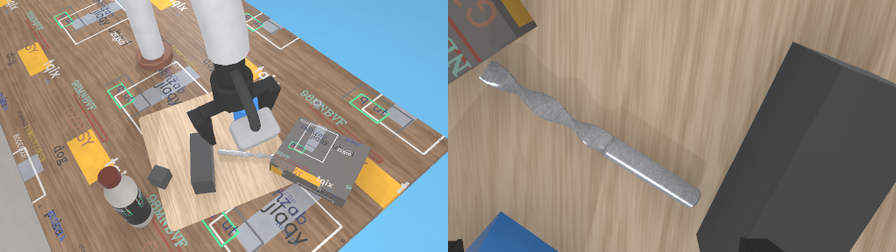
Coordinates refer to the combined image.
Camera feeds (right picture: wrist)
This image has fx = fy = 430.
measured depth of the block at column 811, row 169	15.5 cm
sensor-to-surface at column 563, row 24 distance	17.8 cm
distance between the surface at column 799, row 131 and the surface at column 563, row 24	10.2 cm
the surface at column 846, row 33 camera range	18.9 cm
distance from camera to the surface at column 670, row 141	20.0 cm
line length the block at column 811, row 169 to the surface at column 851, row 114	2.2 cm
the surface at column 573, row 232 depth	21.3 cm
